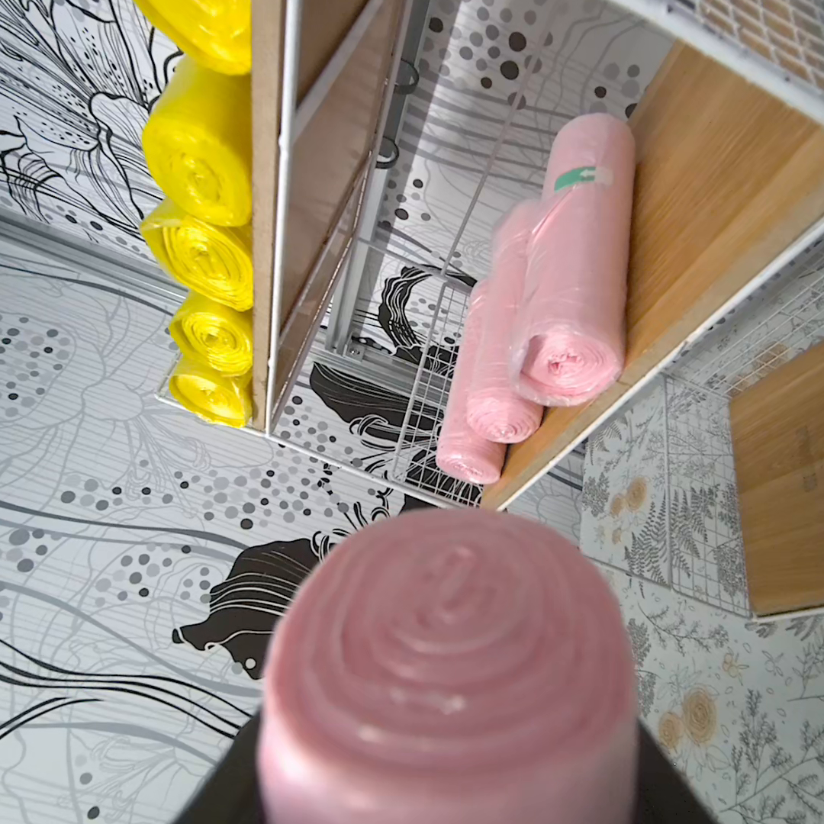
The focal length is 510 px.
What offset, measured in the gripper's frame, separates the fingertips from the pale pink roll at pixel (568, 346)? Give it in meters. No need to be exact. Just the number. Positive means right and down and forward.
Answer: +0.05, +0.00, +0.15
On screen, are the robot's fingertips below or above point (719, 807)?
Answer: above
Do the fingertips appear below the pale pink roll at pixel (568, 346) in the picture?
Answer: yes
